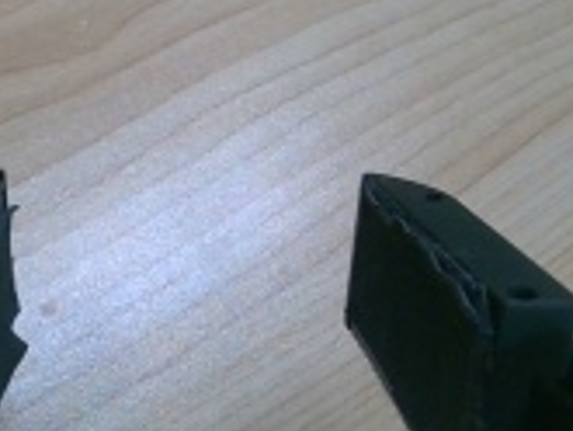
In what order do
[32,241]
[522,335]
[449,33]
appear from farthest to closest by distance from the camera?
[449,33]
[32,241]
[522,335]

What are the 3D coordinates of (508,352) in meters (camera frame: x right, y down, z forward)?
(0.022, 0.014, 0.081)

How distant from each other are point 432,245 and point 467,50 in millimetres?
128

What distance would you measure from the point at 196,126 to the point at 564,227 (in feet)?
0.29

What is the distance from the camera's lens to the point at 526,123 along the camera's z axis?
20.2 cm

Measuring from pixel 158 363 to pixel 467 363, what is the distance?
6.3 cm

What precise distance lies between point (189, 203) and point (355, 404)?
5.0 cm

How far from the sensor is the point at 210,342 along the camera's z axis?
137mm

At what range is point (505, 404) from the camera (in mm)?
83

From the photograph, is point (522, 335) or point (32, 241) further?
point (32, 241)

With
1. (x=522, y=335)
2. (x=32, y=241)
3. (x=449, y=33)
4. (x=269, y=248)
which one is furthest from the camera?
(x=449, y=33)

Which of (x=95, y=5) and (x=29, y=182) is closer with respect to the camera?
(x=29, y=182)

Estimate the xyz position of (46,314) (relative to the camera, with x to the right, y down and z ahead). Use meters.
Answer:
(-0.042, 0.017, 0.127)

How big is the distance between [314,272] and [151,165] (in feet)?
0.13

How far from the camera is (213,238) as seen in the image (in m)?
0.15

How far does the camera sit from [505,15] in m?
0.22

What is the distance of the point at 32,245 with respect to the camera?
13.2cm

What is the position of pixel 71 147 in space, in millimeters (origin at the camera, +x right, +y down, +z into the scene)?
(-43, -14, 146)

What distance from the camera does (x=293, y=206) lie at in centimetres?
16.1

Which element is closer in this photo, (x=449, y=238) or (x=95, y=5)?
(x=449, y=238)

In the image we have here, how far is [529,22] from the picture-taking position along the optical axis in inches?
8.84

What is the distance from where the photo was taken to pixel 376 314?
0.11m

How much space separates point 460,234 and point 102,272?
0.07 m
